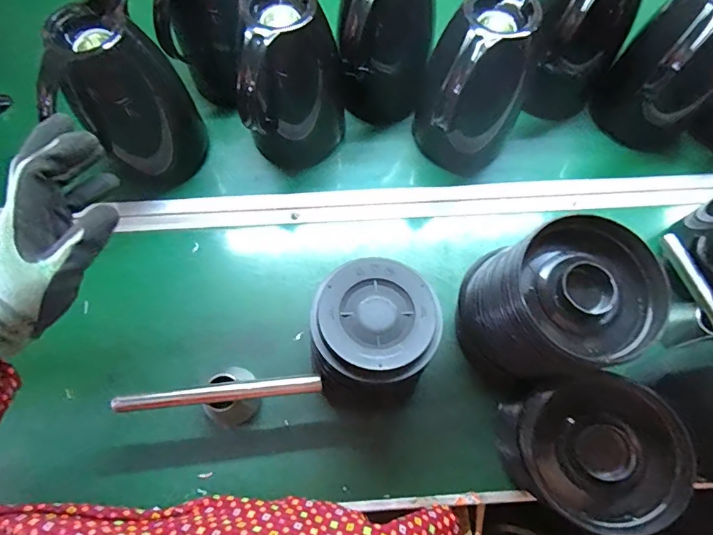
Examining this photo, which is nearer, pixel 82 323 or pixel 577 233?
pixel 577 233

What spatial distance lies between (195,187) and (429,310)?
365 mm

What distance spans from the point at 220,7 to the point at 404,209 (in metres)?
0.335

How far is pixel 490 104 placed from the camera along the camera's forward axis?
53.7 centimetres

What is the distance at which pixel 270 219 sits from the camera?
0.596 meters

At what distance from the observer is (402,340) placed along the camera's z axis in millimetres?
416

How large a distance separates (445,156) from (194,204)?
1.116ft

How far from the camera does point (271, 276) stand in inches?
22.36

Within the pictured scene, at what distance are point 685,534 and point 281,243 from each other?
63.5 cm

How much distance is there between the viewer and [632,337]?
372 mm

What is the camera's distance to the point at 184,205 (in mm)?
595

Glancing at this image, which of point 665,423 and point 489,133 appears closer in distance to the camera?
point 665,423

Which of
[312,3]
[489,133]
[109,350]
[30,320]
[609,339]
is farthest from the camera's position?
[489,133]

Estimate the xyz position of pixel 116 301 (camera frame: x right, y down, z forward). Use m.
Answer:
(-0.290, 0.041, 0.555)

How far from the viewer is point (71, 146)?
34.7 centimetres

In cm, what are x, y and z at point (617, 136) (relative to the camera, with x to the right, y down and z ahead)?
(37.1, -18.6, 65.4)

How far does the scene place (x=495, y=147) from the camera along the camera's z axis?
24.92 inches

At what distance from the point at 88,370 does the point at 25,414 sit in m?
0.083

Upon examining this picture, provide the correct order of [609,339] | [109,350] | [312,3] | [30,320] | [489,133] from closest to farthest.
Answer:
[30,320]
[609,339]
[312,3]
[109,350]
[489,133]

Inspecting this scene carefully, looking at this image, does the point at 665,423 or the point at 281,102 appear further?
the point at 281,102

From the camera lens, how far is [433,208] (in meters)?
0.602

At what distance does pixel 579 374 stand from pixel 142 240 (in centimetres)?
51.4

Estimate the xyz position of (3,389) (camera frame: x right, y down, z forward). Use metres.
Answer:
(-0.286, 0.099, 0.372)
